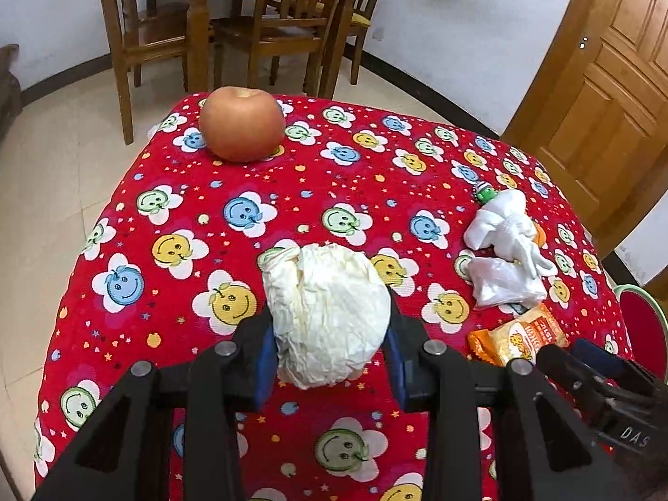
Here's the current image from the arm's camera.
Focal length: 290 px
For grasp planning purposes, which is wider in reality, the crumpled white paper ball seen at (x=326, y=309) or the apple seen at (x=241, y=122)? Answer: apple
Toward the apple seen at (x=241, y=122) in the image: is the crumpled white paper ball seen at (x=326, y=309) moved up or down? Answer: up
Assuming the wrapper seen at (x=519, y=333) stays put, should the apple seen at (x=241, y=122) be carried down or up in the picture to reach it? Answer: down
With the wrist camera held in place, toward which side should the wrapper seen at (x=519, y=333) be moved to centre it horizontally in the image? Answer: left
